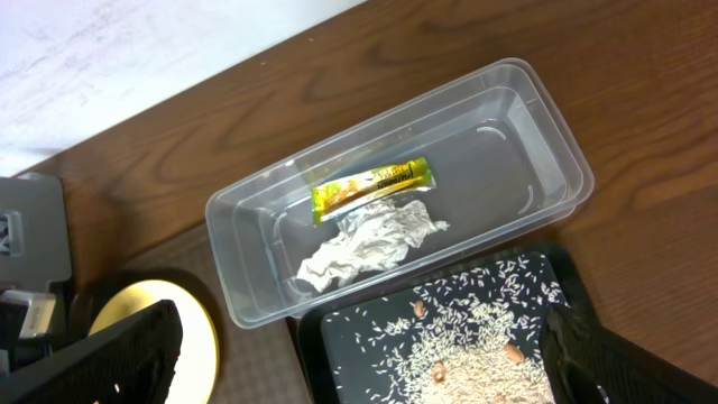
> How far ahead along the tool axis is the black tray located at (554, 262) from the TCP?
approximately 0.226m
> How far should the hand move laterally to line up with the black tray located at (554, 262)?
right: 0.192m
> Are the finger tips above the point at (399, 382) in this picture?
yes
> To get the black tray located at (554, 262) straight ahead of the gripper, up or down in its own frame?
down
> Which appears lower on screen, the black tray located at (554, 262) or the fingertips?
the fingertips
